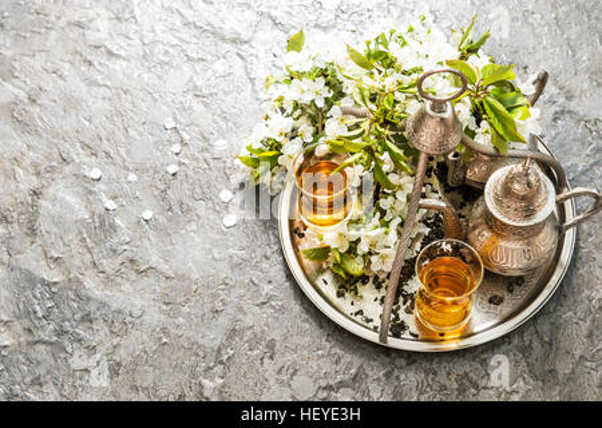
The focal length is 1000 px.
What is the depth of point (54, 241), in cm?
105.1
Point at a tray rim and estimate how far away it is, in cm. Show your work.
Location: (418, 343)
Opposite edges: (297, 284), (554, 289)
Size in pixels = √((554 - 297)² + (289 - 284)²) = 257 px
Physical size ≈ 24.3 cm
Distance = focal length · physical size / size in pixels = 1000 · 24.3 / 257 = 94.6 cm
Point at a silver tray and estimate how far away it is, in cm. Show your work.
Location: (418, 336)
Opposite edges: (297, 282), (549, 296)
Size in pixels = √((549 - 297)² + (296 - 282)²) = 252 px
Physical size ≈ 23.8 cm
Distance = focal length · physical size / size in pixels = 1000 · 23.8 / 252 = 94.4 cm
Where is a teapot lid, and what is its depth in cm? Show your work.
Location: (519, 194)
Opposite edges: (486, 187), (554, 202)
Size in pixels = √((554 - 486)² + (202 - 187)²) = 70 px
Physical size ≈ 6.0 cm
Distance = focal length · physical size / size in pixels = 1000 · 6.0 / 70 = 85.7 cm
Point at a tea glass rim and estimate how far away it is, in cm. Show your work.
Location: (464, 293)
Opposite edges: (416, 257), (482, 281)
Size in pixels = √((482 - 416)² + (281 - 257)²) = 70 px
Physical size ≈ 6.2 cm
Distance = focal length · physical size / size in pixels = 1000 · 6.2 / 70 = 88.6 cm
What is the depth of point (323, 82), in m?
0.904
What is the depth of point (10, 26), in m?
1.170
